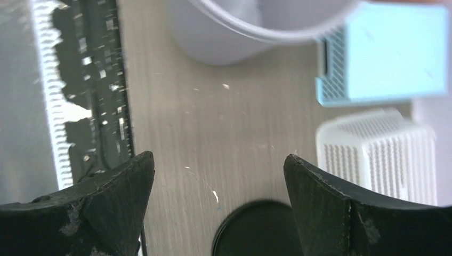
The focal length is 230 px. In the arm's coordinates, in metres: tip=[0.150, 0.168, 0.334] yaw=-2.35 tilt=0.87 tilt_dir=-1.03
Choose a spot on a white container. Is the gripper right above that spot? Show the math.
White container: pixel (225, 29)
Going straight down, the gripper lands at: (175, 133)
Error right in the image ≈ 0.027 m
Error up in the image ≈ 0.114 m
Image right, in the arm's axes = (cos(yaw), sin(yaw)) = (cos(-2.35), sin(-2.35)) = (-0.703, -0.711)
Image up, in the arm's axes = (-sin(yaw), cos(yaw)) = (0.711, -0.703)
Move = error right * image right + error up * image up = 0.027 * (-0.703, -0.711) + 0.114 * (0.711, -0.703) = (0.062, -0.099) m
Goal = tip + move = (0.150, 0.168) + (0.062, -0.099) = (0.212, 0.069) m
Distance to move = sqrt(0.062^2 + (-0.099)^2) = 0.117 m
Lined up (within 0.02 m)? 0.117 >= 0.02, so no
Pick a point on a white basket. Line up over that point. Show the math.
White basket: pixel (376, 148)
Going straight down, the gripper lands at: (175, 133)
Error right in the image ≈ 0.386 m
Error up in the image ≈ -0.029 m
Image right, in the arm's axes = (cos(yaw), sin(yaw)) = (cos(-2.35), sin(-2.35)) = (-0.703, -0.711)
Image up, in the arm's axes = (-sin(yaw), cos(yaw)) = (0.711, -0.703)
Move = error right * image right + error up * image up = 0.386 * (-0.703, -0.711) + (-0.029) * (0.711, -0.703) = (-0.292, -0.254) m
Goal = tip + move = (0.150, 0.168) + (-0.292, -0.254) = (-0.142, -0.086) m
Distance to move = sqrt((-0.292)^2 + (-0.254)^2) = 0.387 m
Lined up before moving (within 0.02 m)? 0.387 >= 0.02, so no
